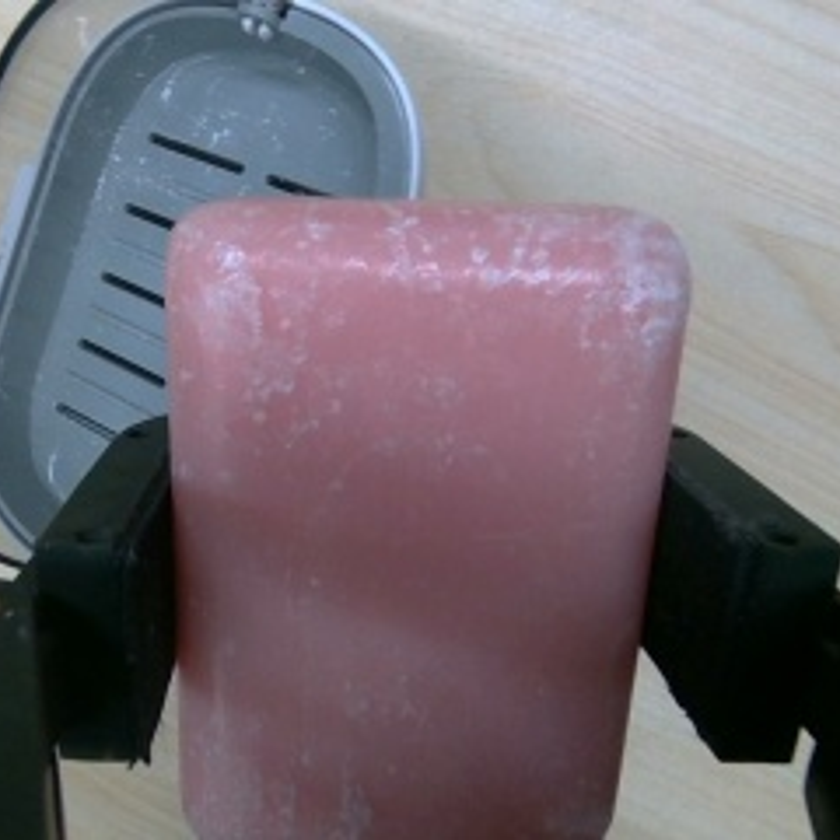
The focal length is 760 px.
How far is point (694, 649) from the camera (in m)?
0.077
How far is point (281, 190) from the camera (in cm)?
16.1
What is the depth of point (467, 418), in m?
0.074
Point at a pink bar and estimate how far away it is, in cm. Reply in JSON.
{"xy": [421, 348], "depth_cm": 7.2}
